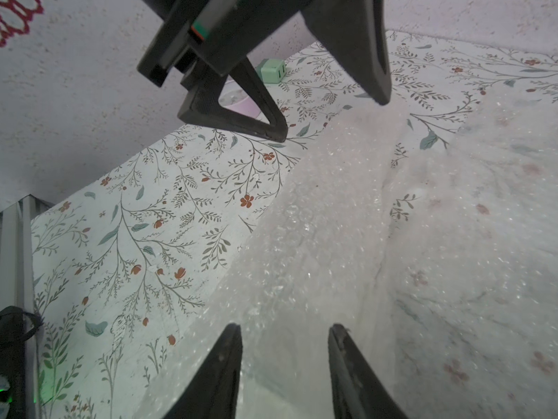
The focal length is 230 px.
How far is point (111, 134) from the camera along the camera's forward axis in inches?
16.88

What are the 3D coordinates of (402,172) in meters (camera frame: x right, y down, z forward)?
(0.143, -0.040, 0.267)

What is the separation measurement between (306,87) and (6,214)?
52.6 cm

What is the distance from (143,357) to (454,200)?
0.327 m

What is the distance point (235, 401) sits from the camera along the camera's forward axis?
0.091 meters

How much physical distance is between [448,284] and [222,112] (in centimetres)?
21.7

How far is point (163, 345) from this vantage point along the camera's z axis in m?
0.215

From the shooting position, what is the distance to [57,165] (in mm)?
404

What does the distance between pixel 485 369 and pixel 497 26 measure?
513mm

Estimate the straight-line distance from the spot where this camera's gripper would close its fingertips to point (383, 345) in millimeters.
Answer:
123

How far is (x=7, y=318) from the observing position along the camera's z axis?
0.818 feet

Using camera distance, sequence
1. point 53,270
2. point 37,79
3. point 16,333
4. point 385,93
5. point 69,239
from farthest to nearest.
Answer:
point 37,79 → point 69,239 → point 53,270 → point 16,333 → point 385,93

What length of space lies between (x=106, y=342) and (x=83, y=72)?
14.55 inches

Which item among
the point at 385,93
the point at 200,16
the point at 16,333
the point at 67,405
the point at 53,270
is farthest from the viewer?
the point at 53,270

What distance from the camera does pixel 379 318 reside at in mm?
189

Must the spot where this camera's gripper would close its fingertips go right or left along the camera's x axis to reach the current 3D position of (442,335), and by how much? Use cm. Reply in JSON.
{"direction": "right", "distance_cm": 12.0}

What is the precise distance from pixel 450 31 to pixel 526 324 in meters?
0.506

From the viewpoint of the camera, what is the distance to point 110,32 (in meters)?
0.361

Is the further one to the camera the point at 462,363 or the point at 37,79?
the point at 37,79

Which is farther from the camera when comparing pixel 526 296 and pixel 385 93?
pixel 526 296

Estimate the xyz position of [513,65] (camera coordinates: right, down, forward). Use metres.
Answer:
(0.346, -0.197, 0.333)

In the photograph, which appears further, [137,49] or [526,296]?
[137,49]

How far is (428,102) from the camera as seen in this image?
325 millimetres

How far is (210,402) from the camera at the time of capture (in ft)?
0.205

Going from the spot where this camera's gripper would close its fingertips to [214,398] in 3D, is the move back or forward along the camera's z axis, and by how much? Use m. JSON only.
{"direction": "back", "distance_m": 0.031}

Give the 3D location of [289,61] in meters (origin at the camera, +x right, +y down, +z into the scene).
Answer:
(0.024, -0.289, 0.485)

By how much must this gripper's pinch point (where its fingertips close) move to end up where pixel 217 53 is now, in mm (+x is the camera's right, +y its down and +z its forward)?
(-29, -110, 1)
